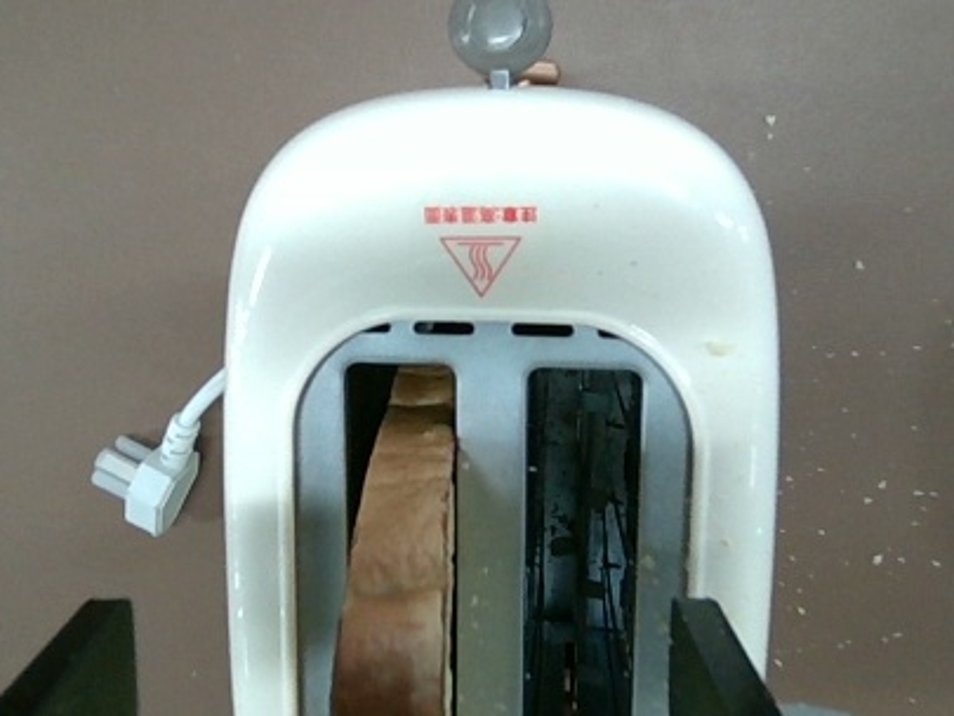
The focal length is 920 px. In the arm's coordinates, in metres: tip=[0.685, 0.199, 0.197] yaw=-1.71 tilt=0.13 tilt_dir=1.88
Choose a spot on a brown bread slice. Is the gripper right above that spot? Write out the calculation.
Brown bread slice: at (401, 606)
Going straight down, the gripper lands at: (405, 619)
Gap right in the picture ≈ 0.001 m
Gap up in the picture ≈ 0.006 m
Picture right, in the arm's axes = (cos(yaw), sin(yaw)) = (cos(-1.71), sin(-1.71)) = (-0.139, -0.990)
Picture up, in the arm's axes = (-sin(yaw), cos(yaw)) = (0.990, -0.139)
Move = gap right · picture right + gap up · picture up = 0.001 · (-0.139, -0.990) + 0.006 · (0.990, -0.139) = (0.006, -0.002) m
Goal = tip + move = (0.685, 0.199) + (0.006, -0.002) = (0.691, 0.197) m
Length of the move = √(0.006² + (-0.002)²) = 0.006 m
Lined up (within 0.02 m)? 0.006 < 0.02, so yes
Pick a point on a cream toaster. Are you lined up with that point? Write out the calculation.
Cream toaster: at (498, 406)
Going straight down, the gripper lands at: (405, 619)
Gap right in the picture ≈ 0.014 m
Gap up in the picture ≈ 0.026 m
Picture right, in the arm's axes = (cos(yaw), sin(yaw)) = (cos(-1.71), sin(-1.71)) = (-0.139, -0.990)
Picture up, in the arm's axes = (-sin(yaw), cos(yaw)) = (0.990, -0.139)
Move = gap right · picture right + gap up · picture up = 0.014 · (-0.139, -0.990) + 0.026 · (0.990, -0.139) = (0.024, -0.017) m
Goal = tip + move = (0.685, 0.199) + (0.024, -0.017) = (0.709, 0.182) m
Length of the move = √(0.024² + (-0.017)²) = 0.029 m
Lined up (within 0.02 m)? 0.029 ≥ 0.02, so no
